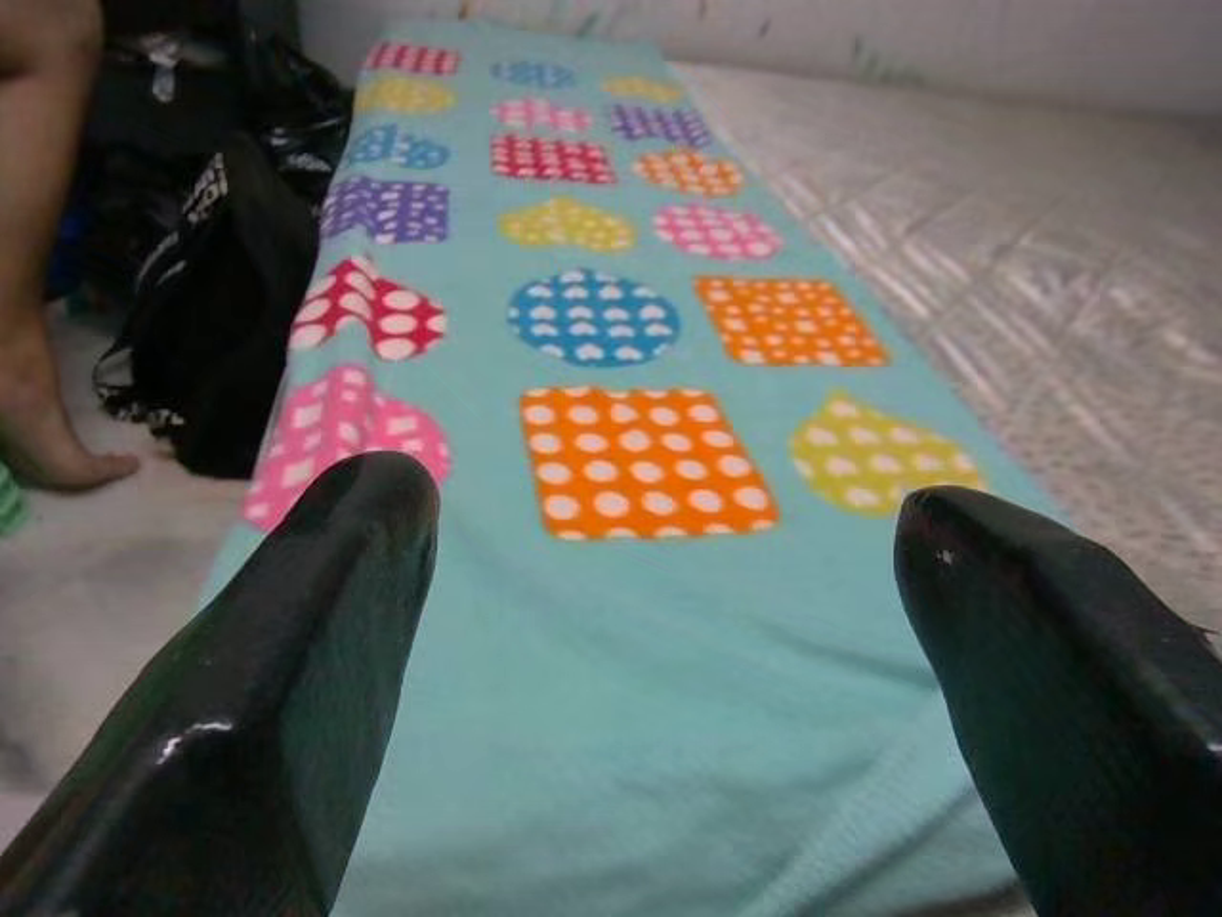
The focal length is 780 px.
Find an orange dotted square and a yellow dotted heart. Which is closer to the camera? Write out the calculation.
Orange dotted square: at (646, 463), depth ≈ 47.4 cm
Yellow dotted heart: at (562, 220), depth ≈ 73.8 cm
Compare the depths: 47.4 < 73.8
Answer: orange dotted square
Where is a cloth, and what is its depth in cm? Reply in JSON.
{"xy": [673, 711], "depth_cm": 33.8}
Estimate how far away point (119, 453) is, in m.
0.963
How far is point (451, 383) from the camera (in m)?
0.511
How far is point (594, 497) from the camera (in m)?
0.443
